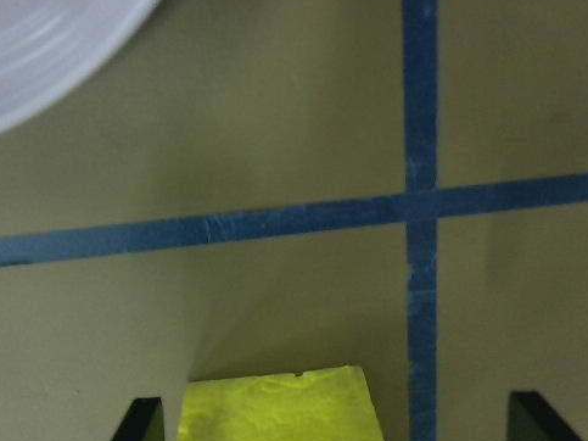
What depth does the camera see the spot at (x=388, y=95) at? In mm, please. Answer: 161 millimeters
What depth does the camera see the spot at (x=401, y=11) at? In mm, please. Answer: 153 millimeters
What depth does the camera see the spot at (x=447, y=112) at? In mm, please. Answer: 165 millimeters
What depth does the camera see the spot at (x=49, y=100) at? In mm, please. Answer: 128 millimeters
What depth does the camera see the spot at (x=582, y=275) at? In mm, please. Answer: 189 millimeters
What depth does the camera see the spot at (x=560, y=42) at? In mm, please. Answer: 159 millimeters
